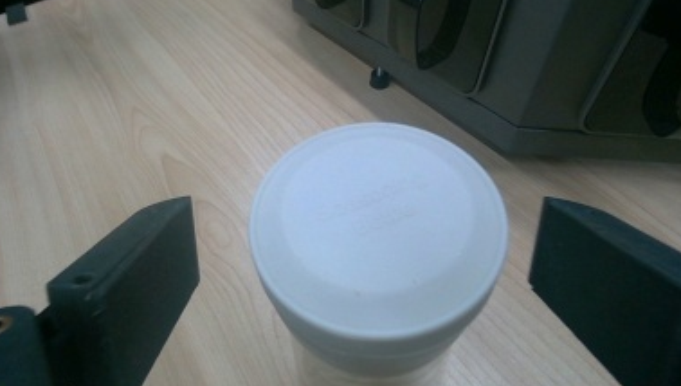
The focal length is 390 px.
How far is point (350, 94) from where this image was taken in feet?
1.33

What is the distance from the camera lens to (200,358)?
248 millimetres

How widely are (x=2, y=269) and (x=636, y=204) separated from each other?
495 millimetres

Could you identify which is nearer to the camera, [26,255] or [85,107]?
[26,255]

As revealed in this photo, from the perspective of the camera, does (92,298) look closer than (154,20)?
Yes

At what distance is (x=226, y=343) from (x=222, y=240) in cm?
7.9

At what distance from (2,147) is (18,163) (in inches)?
1.51

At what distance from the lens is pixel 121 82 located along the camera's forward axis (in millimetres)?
432

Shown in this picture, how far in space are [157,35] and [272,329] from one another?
427mm

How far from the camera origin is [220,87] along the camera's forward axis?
1.359 feet

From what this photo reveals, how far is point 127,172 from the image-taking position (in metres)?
0.35

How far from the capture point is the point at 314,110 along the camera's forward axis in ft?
1.28

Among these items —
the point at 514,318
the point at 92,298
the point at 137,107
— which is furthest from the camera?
the point at 137,107

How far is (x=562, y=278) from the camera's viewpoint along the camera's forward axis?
0.09 m

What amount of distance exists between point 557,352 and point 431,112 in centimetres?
22.9

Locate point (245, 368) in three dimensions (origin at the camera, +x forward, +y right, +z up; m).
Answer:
(0.243, -0.059, -0.109)

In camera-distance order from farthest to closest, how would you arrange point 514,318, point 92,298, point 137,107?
point 137,107 > point 514,318 > point 92,298

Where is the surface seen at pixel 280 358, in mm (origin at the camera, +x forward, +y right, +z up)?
(246, -38, -104)

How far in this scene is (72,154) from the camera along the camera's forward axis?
36.7 centimetres

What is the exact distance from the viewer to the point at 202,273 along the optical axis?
0.934 feet

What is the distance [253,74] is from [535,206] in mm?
308

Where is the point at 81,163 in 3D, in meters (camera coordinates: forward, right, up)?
(0.358, -0.242, 0.028)

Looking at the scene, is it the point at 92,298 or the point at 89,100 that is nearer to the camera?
the point at 92,298
